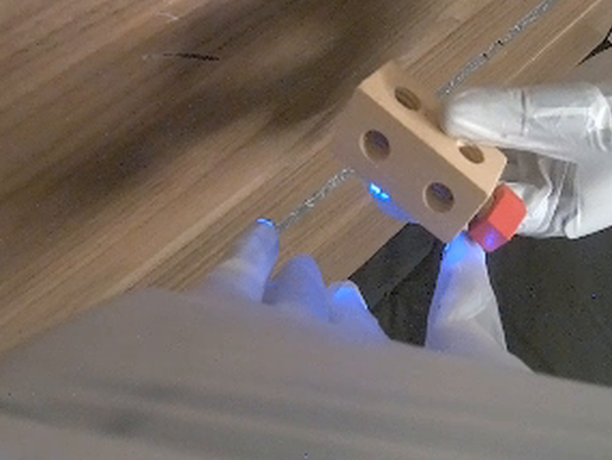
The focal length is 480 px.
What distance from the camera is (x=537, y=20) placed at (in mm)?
490

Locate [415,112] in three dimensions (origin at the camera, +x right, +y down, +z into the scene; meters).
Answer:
(0.043, -0.042, 0.183)

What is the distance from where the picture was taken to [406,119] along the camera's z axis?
181mm

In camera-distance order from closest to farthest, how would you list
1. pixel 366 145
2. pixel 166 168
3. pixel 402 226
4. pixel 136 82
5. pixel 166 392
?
1. pixel 166 392
2. pixel 366 145
3. pixel 136 82
4. pixel 166 168
5. pixel 402 226

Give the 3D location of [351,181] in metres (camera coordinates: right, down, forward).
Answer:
(0.044, -0.041, 0.443)

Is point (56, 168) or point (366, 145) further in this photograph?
point (56, 168)

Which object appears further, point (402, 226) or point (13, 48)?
point (402, 226)

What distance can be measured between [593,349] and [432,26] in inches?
20.17

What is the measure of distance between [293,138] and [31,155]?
15.1cm

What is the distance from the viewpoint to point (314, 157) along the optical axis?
1.200 feet

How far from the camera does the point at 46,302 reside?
28.5cm

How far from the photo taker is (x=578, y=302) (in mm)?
640

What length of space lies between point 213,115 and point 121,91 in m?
0.052

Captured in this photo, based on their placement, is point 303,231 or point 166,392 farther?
point 303,231

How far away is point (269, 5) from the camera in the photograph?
0.240 m

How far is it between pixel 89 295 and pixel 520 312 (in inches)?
21.68

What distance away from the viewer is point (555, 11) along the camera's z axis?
0.506 meters

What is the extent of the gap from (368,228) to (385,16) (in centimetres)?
29.8

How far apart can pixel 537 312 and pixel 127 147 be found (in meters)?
0.592

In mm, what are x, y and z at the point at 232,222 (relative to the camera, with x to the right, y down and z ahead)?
(-47, -4, 355)

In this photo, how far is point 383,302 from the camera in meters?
0.657

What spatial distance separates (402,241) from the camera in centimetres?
68.5

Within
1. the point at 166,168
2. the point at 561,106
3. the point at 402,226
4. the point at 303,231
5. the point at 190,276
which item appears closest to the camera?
the point at 561,106
